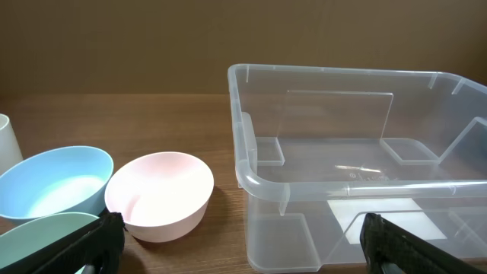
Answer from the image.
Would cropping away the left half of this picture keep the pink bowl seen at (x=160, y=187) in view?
no

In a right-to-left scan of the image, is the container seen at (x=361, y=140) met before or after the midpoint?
before

